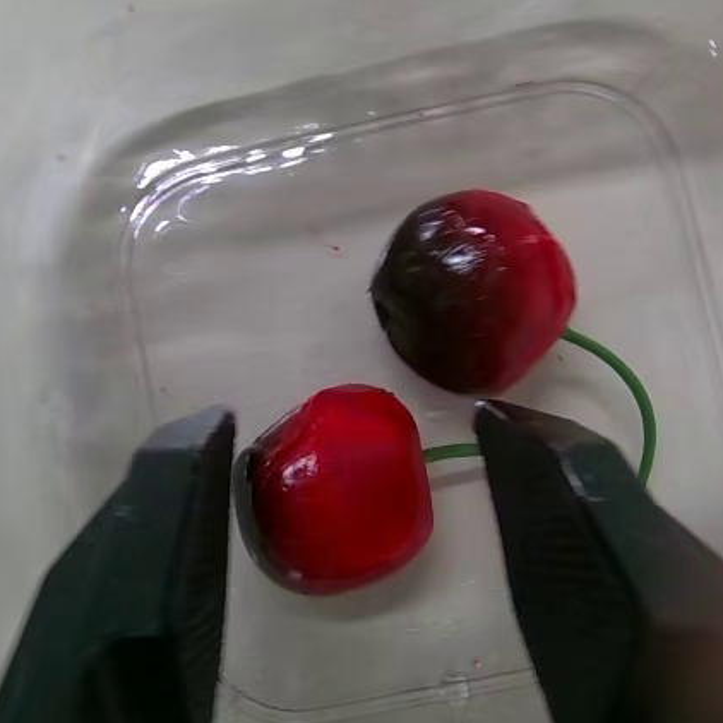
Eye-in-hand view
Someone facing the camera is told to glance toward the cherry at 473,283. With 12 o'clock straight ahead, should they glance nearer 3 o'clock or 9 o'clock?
9 o'clock.
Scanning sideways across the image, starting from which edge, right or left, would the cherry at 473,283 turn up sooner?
Right.
